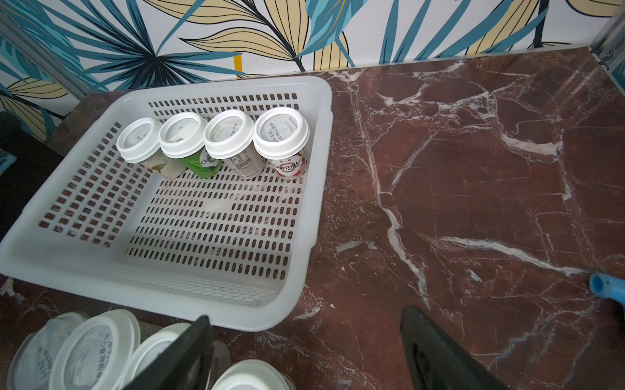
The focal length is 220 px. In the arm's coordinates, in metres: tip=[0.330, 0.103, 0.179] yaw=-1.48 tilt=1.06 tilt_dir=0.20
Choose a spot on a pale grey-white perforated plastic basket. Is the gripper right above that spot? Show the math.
Pale grey-white perforated plastic basket: pixel (187, 247)
Spot straight below the gripper: (337, 335)
Error right in the picture ≈ -0.204 m
Error up in the picture ≈ 0.099 m
Picture right, in the arm's axes = (cos(yaw), sin(yaw)) = (cos(-1.48), sin(-1.48)) = (0.091, -0.996)
Picture up, in the arm's axes = (-sin(yaw), cos(yaw)) = (0.996, 0.091)
Move = error right × picture right + error up × picture up = -0.204 × (0.091, -0.996) + 0.099 × (0.996, 0.091) = (0.080, 0.212) m
New position = tip + move = (0.330, 0.103) + (0.080, 0.212) = (0.410, 0.315) m
Length of the move = √(0.080² + 0.212²) = 0.227 m
Lined up (within 0.02 m)? 0.227 ≥ 0.02, so no
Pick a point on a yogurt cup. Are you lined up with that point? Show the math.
Yogurt cup: pixel (229, 132)
Spot straight below the gripper: (337, 335)
Error right in the picture ≈ -0.128 m
Error up in the picture ≈ 0.223 m
Picture right, in the arm's axes = (cos(yaw), sin(yaw)) = (cos(-1.48), sin(-1.48)) = (0.091, -0.996)
Picture up, in the arm's axes = (-sin(yaw), cos(yaw)) = (0.996, 0.091)
Move = error right × picture right + error up × picture up = -0.128 × (0.091, -0.996) + 0.223 × (0.996, 0.091) = (0.210, 0.148) m
New position = tip + move = (0.330, 0.103) + (0.210, 0.148) = (0.540, 0.251) m
Length of the move = √(0.210² + 0.148²) = 0.257 m
Lined up (within 0.02 m)? 0.257 ≥ 0.02, so no
